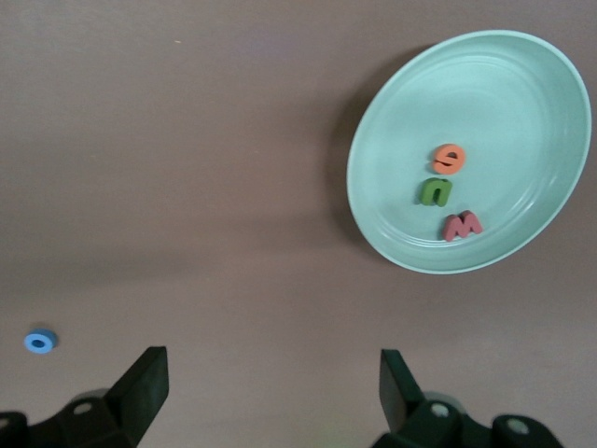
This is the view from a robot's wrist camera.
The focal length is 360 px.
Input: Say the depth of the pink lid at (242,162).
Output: No pink lid in this image.
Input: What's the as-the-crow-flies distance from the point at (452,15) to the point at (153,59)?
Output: 221 mm.
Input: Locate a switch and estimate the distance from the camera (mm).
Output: Not visible.
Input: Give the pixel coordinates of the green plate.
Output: (504,83)
